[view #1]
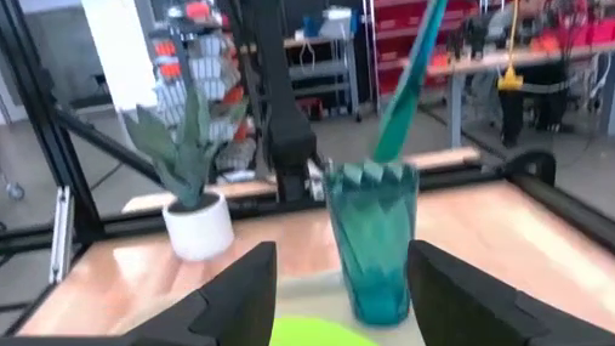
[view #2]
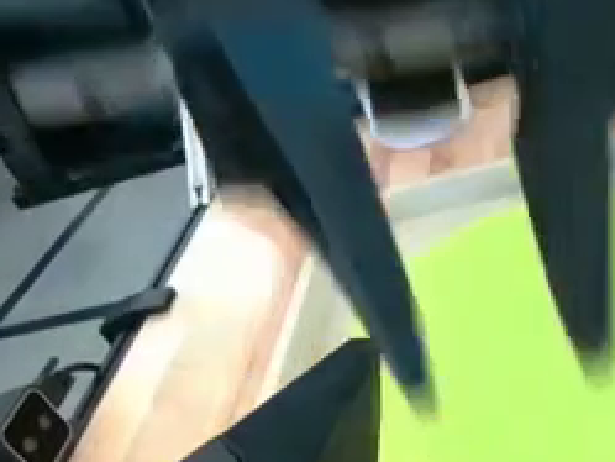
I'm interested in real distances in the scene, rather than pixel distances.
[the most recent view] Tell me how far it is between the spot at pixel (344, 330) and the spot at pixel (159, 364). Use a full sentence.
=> The spot at pixel (344, 330) and the spot at pixel (159, 364) are 0.14 metres apart.
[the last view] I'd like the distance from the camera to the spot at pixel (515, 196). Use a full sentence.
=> The distance between the lens and the spot at pixel (515, 196) is 0.57 metres.
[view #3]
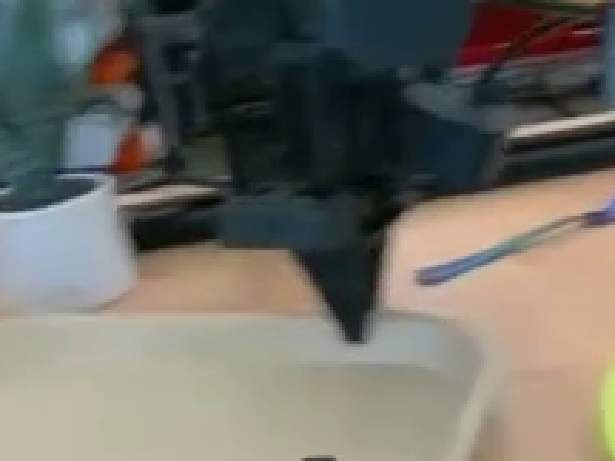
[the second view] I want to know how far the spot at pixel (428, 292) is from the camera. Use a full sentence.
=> As far as I can tell, the spot at pixel (428, 292) is 0.50 metres from the camera.
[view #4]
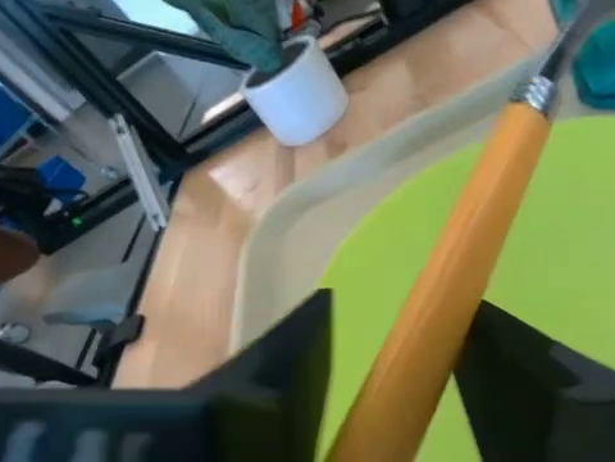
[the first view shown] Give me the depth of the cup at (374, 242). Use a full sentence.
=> From where the picture was taken, the cup at (374, 242) is about 0.36 metres away.
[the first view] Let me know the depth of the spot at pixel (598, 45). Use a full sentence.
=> Along the camera's viewing axis, the spot at pixel (598, 45) is 2.23 metres out.
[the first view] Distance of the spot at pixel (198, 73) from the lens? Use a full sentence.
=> The range from the camera to the spot at pixel (198, 73) is 2.67 metres.
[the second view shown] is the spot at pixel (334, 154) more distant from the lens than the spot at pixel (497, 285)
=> No
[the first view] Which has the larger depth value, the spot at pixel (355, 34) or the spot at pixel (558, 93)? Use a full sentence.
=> Of the two, the spot at pixel (355, 34) and the spot at pixel (558, 93), the farther is the spot at pixel (355, 34).
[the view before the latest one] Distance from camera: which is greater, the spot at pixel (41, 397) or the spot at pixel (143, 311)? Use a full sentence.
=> Of the pair the spot at pixel (41, 397) and the spot at pixel (143, 311), the one farther out is the spot at pixel (143, 311).
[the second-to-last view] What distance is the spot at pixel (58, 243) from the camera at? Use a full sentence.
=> The distance from the camera to the spot at pixel (58, 243) is 0.63 metres.
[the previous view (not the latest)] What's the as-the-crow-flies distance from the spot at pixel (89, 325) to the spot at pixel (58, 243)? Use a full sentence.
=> Going straight from the spot at pixel (89, 325) to the spot at pixel (58, 243) covers 0.09 metres.
